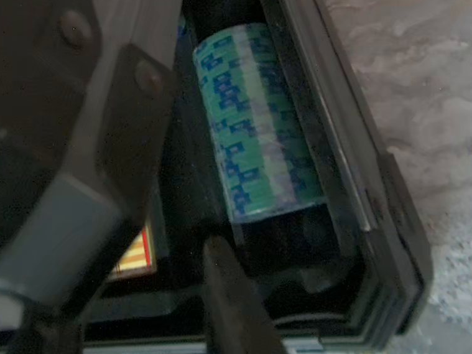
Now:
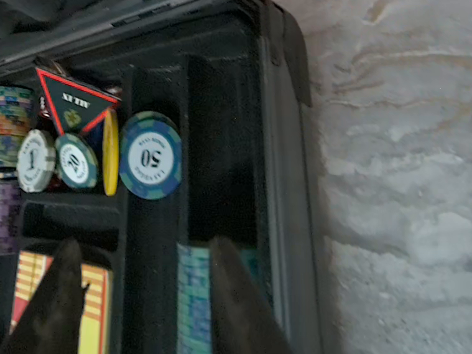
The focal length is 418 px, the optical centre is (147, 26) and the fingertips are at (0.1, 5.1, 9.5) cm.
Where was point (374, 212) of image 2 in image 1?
[377, 108]
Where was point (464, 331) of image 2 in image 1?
[468, 212]
